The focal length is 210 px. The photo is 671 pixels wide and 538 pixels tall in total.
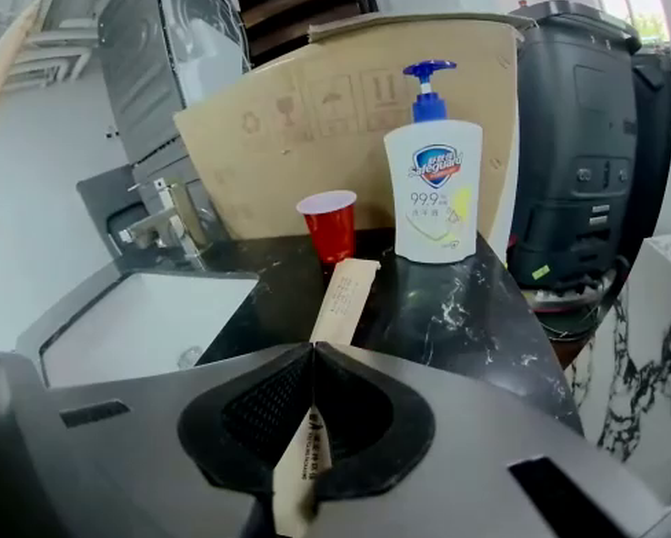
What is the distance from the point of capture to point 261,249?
1.111 ft

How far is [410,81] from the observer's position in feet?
0.53

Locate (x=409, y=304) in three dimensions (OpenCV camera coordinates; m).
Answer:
(0.067, 0.033, 0.187)

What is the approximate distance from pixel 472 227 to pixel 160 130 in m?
0.94

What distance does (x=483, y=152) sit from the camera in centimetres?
20.2

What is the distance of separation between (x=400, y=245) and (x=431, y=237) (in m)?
0.04

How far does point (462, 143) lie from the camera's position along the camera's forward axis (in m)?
0.14

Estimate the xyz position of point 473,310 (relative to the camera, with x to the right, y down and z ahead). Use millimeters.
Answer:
(118, 38, 163)

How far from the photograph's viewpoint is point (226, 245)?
0.39 meters

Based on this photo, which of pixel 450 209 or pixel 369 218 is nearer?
pixel 450 209

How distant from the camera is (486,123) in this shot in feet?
0.58

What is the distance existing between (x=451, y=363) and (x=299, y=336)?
0.12 m

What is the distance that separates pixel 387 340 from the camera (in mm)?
164

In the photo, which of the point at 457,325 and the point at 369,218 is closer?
the point at 457,325

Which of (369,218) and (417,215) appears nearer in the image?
(417,215)

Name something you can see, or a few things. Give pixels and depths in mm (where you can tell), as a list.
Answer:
- paper packet [344,299]
- black counter [461,313]: 166 mm

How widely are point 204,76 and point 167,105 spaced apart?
0.16 meters

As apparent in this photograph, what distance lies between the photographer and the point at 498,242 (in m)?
0.29
